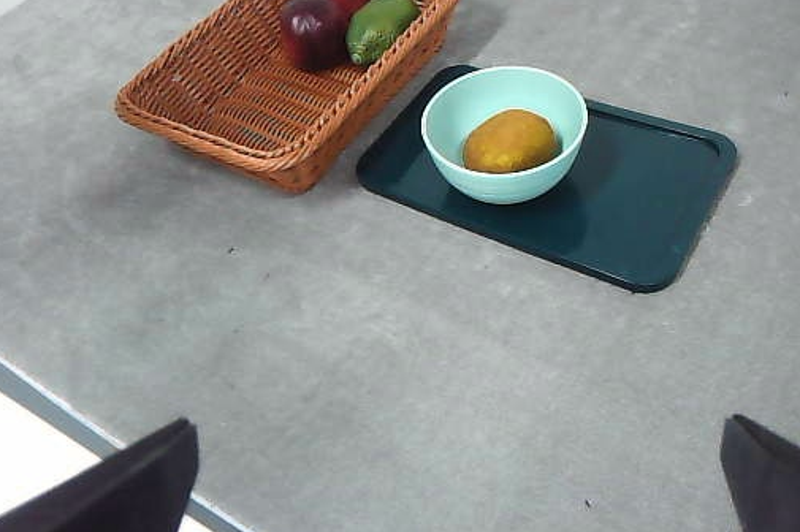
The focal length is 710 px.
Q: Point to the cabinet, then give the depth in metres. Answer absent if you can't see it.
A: absent
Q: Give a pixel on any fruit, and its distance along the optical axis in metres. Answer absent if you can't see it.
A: (510, 141), 0.518 metres
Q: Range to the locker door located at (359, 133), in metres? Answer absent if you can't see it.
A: absent
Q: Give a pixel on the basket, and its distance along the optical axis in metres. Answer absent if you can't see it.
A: (243, 97), 0.649 metres
